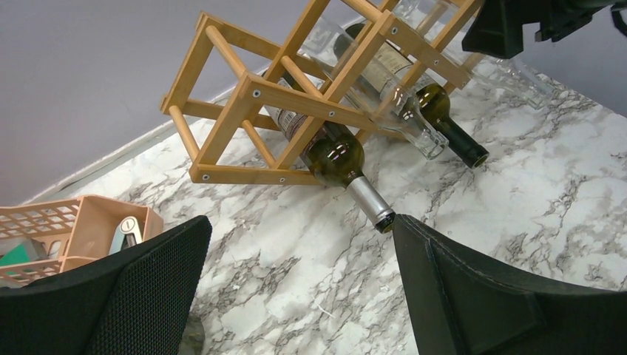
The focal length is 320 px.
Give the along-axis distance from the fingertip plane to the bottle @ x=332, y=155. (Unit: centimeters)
19.8 cm
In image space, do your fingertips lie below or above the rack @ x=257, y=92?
Below
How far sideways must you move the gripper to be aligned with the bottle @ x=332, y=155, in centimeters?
Right by 2.9 cm
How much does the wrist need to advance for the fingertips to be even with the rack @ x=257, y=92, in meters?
0.160 m
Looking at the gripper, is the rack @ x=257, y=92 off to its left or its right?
Left
